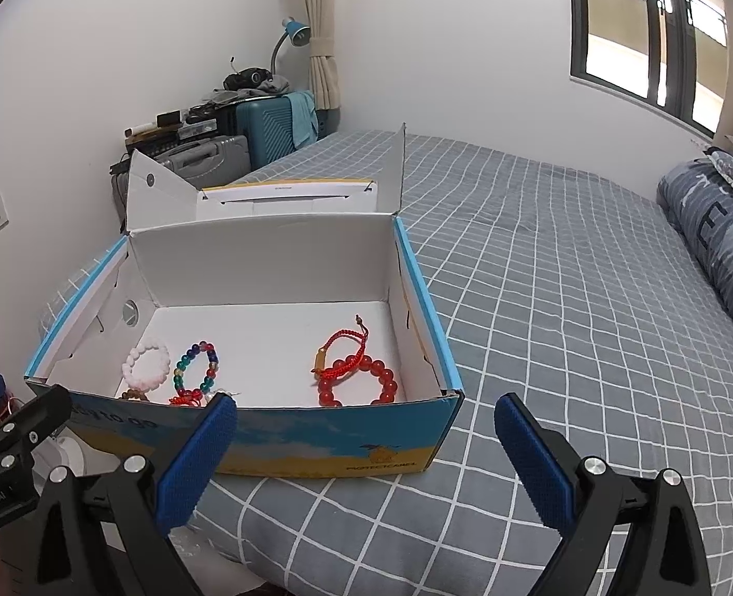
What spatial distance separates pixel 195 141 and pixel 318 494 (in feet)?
3.481

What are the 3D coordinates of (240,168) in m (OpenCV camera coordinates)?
(-0.429, -0.446, 0.972)

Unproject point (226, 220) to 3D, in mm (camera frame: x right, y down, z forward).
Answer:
(-155, -87, 324)

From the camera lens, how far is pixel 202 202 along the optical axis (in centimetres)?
53.4

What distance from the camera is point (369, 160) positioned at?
1014 mm

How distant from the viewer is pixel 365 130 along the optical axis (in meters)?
1.243

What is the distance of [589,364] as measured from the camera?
0.314 m

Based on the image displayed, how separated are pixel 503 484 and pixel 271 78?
138.2cm

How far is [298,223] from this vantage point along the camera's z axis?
0.336m

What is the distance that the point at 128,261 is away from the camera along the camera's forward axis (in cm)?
31.2

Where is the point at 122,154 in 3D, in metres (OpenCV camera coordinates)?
(-0.800, -0.479, 0.743)

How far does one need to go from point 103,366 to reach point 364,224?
1.093ft

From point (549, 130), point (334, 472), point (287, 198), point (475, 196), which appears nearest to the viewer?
point (334, 472)

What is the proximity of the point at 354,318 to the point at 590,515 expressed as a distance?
1.124ft

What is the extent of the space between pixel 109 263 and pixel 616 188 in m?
1.413

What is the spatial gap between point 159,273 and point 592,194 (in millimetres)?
1192

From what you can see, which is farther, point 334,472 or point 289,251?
point 289,251

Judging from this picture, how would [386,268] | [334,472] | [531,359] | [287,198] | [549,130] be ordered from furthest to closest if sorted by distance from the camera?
[549,130] → [287,198] → [386,268] → [531,359] → [334,472]

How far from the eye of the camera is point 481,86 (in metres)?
0.974

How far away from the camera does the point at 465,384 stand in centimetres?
30.1

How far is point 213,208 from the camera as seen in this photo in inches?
21.12

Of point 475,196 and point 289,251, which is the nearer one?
point 289,251
